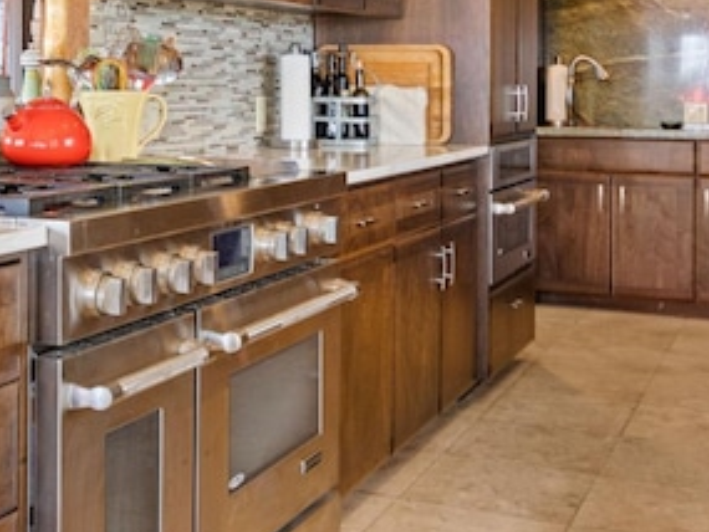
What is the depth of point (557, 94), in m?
6.254
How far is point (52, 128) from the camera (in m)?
2.586
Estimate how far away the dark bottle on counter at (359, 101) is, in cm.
417.2
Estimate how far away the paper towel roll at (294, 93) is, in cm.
416.4
